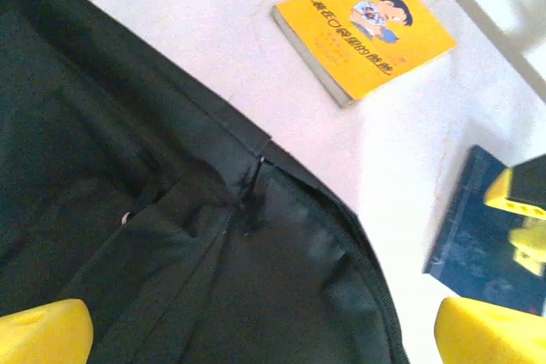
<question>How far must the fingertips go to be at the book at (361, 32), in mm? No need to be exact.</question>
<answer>411 mm.</answer>
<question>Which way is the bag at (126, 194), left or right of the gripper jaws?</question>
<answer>Left.</answer>
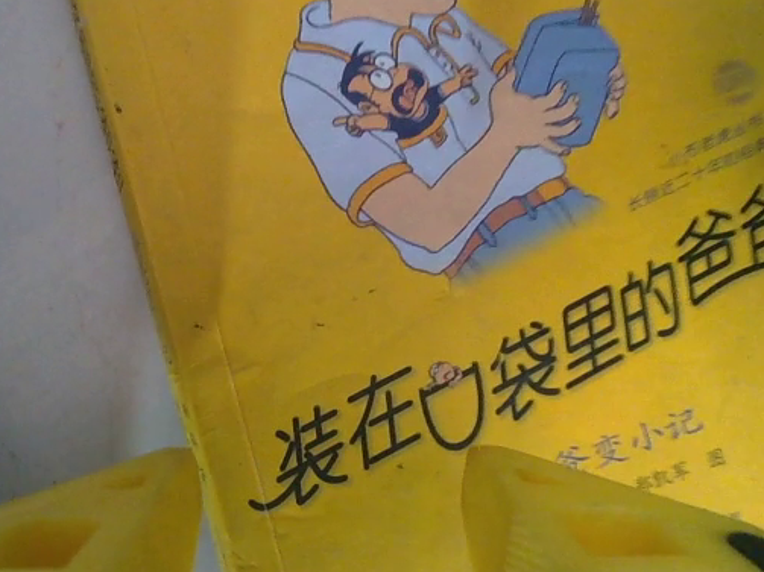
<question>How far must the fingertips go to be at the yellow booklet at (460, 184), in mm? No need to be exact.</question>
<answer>61 mm.</answer>
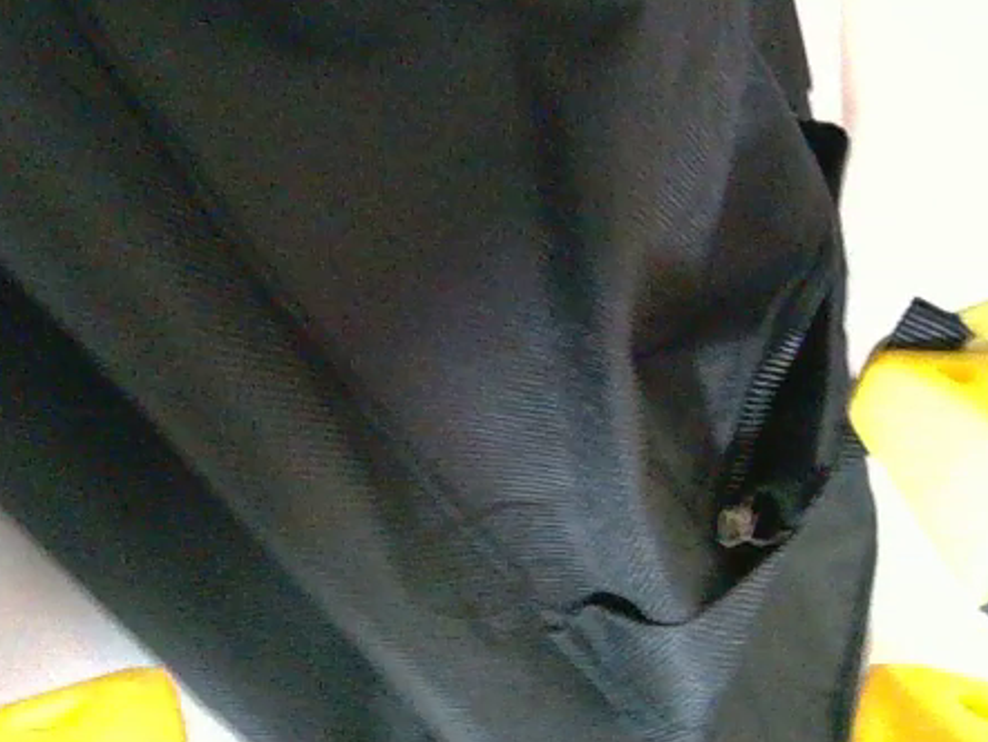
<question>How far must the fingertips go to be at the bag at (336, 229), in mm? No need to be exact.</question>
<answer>71 mm.</answer>
